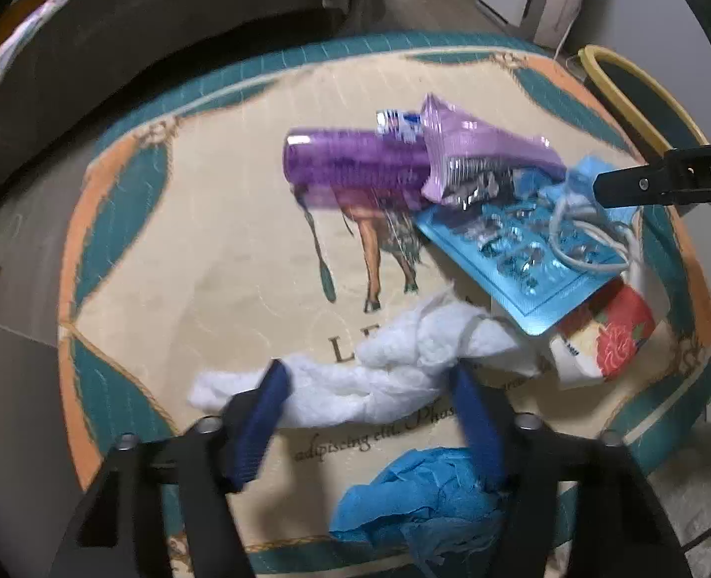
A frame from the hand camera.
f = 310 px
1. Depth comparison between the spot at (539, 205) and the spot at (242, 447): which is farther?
the spot at (539, 205)
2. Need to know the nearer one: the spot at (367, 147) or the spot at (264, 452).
the spot at (264, 452)
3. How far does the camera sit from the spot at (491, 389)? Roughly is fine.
roughly 0.09 m
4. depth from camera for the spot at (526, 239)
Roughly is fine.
roughly 0.12 m
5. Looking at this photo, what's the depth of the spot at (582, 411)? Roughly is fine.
roughly 0.12 m
